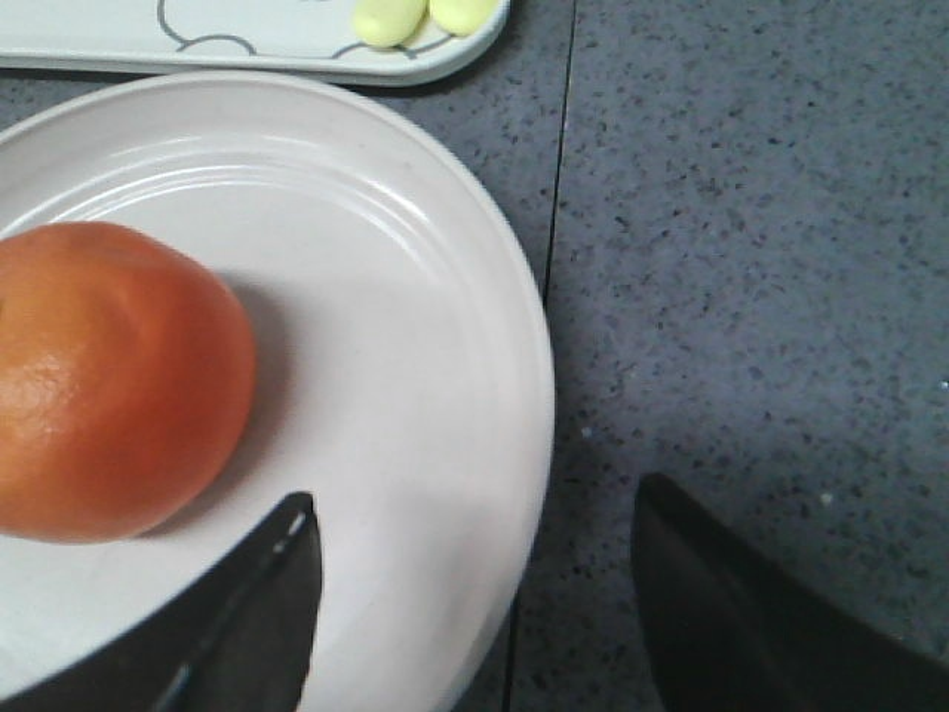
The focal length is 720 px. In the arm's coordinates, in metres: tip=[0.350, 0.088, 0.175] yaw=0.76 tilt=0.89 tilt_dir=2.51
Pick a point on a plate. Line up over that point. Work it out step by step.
Plate: pixel (377, 270)
Where the gripper would land: (509, 565)
Error right in the picture ≈ -0.034 m
Error up in the picture ≈ 0.082 m
Picture right, in the arm's axes = (cos(yaw), sin(yaw)) = (cos(0.76), sin(0.76)) = (0.725, 0.689)
Picture up, in the arm's axes = (-sin(yaw), cos(yaw)) = (-0.689, 0.725)
Move = error right × picture right + error up × picture up = -0.034 × (0.725, 0.689) + 0.082 × (-0.689, 0.725) = (-0.081, 0.036) m
Target = tip + move = (0.350, 0.088) + (-0.081, 0.036) = (0.269, 0.124) m
Length of the move = √((-0.081)² + 0.036²) = 0.089 m
Lined up before moving (within 0.02 m)? 0.089 ≥ 0.02, so no
